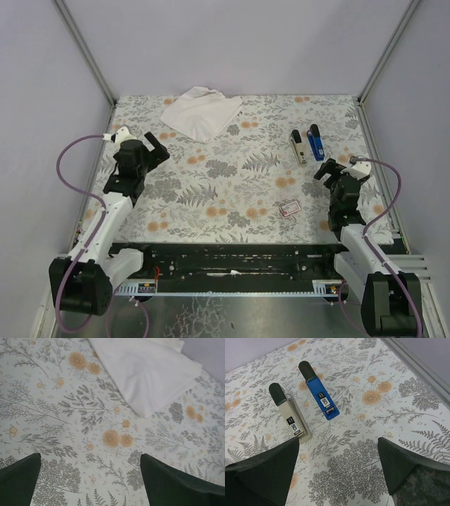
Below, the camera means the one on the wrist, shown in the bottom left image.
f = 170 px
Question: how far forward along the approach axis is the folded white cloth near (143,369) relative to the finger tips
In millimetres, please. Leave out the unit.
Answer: 307

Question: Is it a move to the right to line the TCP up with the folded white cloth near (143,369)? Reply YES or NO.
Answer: YES.

